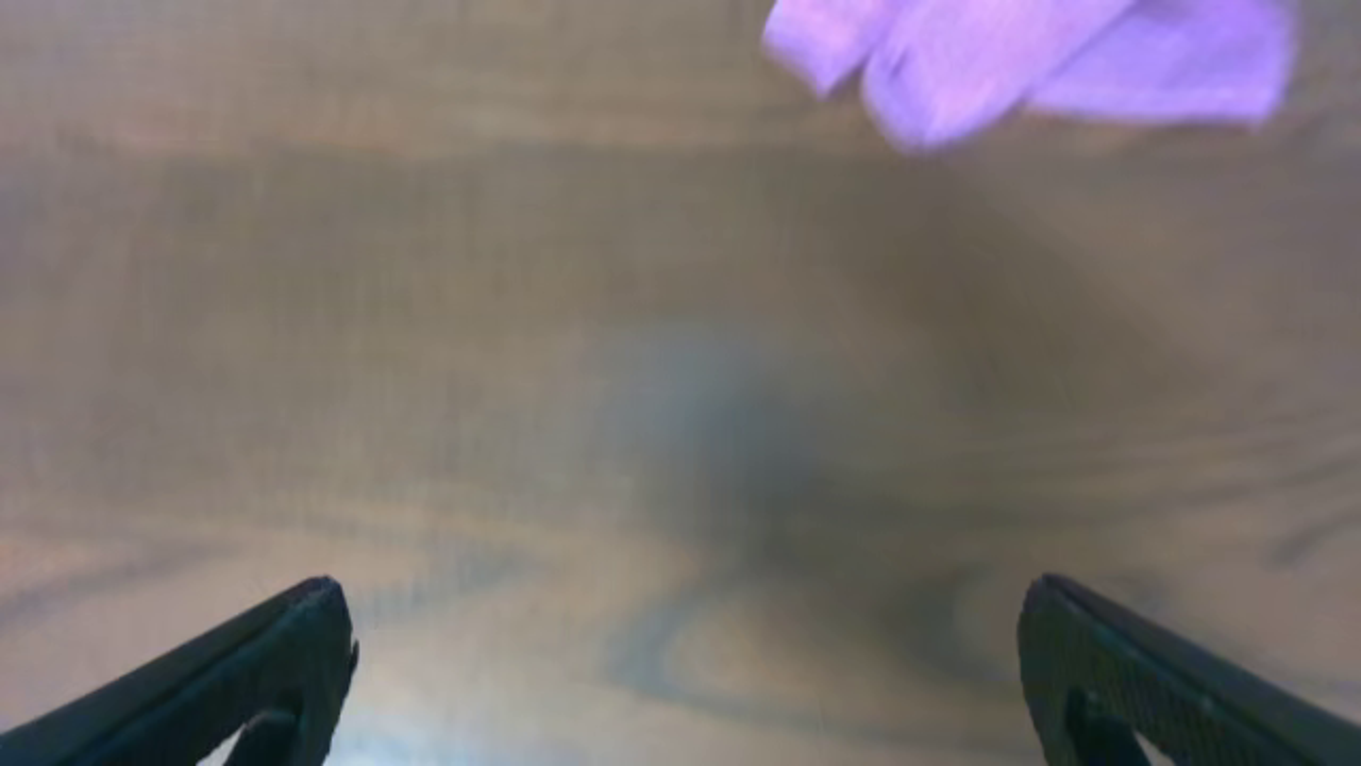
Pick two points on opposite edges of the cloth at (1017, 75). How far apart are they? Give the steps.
Real size ≈ 21.1 cm
Endpoints: (800, 75), (1287, 75)
Size in the image = 1287 - 800 = 487 px
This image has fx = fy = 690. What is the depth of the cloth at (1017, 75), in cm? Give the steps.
Depth = focal length × real size / size in the image = 690 × 21.1 / 487 = 29.9 cm
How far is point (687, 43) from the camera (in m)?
0.33
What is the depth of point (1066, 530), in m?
0.24
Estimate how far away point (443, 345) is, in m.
0.27
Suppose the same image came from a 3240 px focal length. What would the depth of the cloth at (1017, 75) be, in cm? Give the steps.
Depth = focal length × real size / size in the image = 3240 × 21.1 / 487 = 140.4 cm
